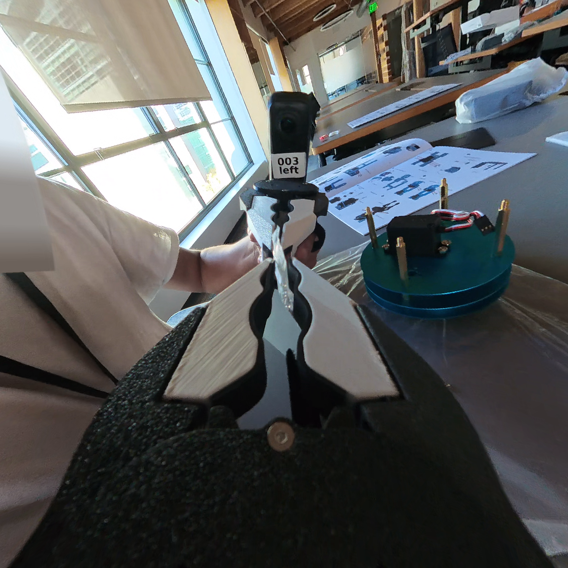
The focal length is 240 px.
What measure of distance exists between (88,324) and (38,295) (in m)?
0.055

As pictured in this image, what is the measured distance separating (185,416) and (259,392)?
23mm

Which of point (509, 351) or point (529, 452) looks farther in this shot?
point (509, 351)

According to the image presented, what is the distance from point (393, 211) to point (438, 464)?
0.398 metres

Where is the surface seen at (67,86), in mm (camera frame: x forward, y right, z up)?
(1458, -1326, 1207)

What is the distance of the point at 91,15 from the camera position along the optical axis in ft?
5.629

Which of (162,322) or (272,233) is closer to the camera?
(272,233)

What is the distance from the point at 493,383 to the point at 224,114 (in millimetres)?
5204

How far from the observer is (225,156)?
3.907 meters

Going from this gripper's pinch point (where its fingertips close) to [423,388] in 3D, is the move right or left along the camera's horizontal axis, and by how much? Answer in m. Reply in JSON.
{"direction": "right", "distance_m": 0.039}

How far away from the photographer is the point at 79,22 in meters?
1.617

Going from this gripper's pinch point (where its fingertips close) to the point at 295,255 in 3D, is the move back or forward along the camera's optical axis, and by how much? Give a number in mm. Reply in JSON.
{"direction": "forward", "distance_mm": 101}

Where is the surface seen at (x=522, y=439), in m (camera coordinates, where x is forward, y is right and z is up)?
(0.135, 0.135, -0.088)

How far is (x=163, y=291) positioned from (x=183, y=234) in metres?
0.796

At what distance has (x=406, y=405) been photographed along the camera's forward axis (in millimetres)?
61

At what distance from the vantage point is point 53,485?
0.220m

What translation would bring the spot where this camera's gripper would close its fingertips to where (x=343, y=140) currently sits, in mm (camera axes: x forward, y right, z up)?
(915, 267, 630)

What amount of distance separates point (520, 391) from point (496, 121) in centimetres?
64.2

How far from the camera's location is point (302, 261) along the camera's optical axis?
0.266m

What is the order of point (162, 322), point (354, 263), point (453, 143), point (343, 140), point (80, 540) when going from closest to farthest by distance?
point (80, 540), point (354, 263), point (162, 322), point (453, 143), point (343, 140)

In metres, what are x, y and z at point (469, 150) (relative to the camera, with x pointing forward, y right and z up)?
(0.452, 0.352, 0.254)

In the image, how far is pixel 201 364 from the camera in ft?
0.236

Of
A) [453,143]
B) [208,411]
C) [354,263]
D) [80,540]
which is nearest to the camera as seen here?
[80,540]

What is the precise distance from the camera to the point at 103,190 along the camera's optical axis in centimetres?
181.3

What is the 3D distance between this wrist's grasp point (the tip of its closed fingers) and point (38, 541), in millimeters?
133

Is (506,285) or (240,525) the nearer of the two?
(240,525)

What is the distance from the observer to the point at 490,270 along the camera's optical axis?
18.0cm
